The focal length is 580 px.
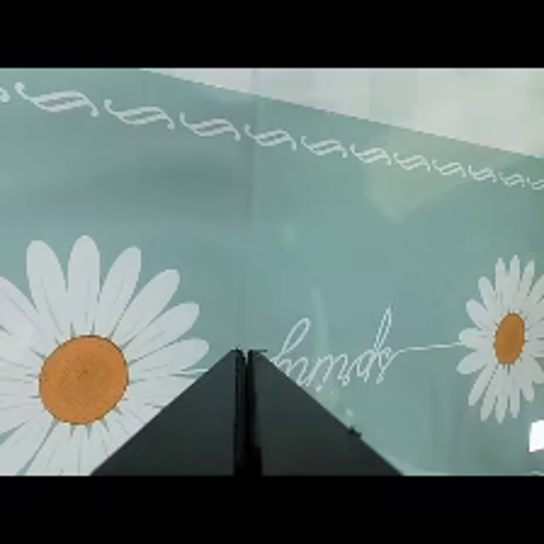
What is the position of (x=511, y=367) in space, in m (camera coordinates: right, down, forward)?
(0.190, 0.064, 0.430)

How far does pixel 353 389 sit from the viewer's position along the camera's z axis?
1.110 ft

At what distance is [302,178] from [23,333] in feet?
0.512

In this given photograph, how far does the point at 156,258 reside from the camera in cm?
26.1

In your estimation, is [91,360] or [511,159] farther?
[511,159]

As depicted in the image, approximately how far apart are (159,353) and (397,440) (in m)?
0.179

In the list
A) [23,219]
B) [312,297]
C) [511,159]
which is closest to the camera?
[23,219]

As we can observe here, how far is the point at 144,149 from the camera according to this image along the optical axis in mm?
253

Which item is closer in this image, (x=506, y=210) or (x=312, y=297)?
(x=312, y=297)

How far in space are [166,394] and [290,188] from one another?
12.0 cm

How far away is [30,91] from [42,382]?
115 mm

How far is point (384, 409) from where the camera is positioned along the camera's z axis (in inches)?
13.99

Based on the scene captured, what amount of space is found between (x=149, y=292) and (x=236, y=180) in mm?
69

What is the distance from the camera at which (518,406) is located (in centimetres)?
44.0

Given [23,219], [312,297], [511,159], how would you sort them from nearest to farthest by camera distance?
[23,219] < [312,297] < [511,159]

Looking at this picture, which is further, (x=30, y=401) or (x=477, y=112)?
(x=477, y=112)

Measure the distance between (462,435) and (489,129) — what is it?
0.684 feet

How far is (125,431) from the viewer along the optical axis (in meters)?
0.259

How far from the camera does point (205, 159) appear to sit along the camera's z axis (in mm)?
270

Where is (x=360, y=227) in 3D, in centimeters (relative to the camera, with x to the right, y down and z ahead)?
(6.0, -3.1, 33.0)

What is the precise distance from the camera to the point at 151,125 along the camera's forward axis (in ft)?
0.831

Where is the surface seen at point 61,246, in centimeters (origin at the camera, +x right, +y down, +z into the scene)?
(-7.8, -1.4, 23.6)

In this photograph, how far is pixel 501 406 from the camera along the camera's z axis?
42.7cm
